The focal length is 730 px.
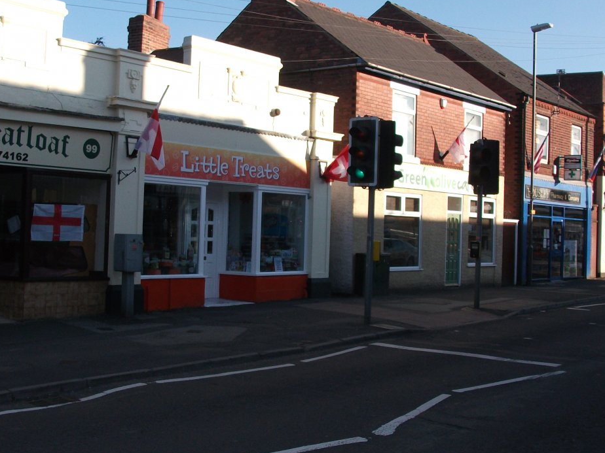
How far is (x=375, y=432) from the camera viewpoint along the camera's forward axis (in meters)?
7.11

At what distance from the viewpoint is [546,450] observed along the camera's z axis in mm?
6648

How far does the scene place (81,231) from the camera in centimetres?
1437

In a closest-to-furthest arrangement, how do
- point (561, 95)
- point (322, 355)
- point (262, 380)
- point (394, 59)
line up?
point (262, 380) < point (322, 355) < point (394, 59) < point (561, 95)

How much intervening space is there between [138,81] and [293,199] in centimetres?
527

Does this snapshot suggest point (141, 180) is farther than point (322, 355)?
Yes

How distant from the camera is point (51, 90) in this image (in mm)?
13491

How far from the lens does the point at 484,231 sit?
25.0 m

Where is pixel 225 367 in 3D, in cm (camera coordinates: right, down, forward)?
(-108, 197, 1043)

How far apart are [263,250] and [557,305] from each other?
8068mm

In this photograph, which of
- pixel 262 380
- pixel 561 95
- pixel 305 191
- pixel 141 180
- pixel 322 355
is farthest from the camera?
pixel 561 95

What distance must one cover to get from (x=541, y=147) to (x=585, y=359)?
53.4 feet

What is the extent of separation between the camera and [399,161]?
46.1ft

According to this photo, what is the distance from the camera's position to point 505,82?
27056 mm

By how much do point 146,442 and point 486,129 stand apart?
791 inches

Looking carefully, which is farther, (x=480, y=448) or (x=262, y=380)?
(x=262, y=380)

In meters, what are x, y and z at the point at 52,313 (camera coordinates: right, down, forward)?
(-4.68, 1.62, 13.89)

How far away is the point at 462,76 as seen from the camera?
25.7 m

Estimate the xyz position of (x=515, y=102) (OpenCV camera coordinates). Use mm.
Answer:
(7897, -4609, 26912)

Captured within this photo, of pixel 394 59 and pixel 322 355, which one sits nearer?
pixel 322 355

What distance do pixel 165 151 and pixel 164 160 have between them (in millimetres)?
348

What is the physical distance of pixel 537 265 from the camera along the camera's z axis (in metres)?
28.1

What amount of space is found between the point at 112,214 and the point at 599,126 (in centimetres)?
2516
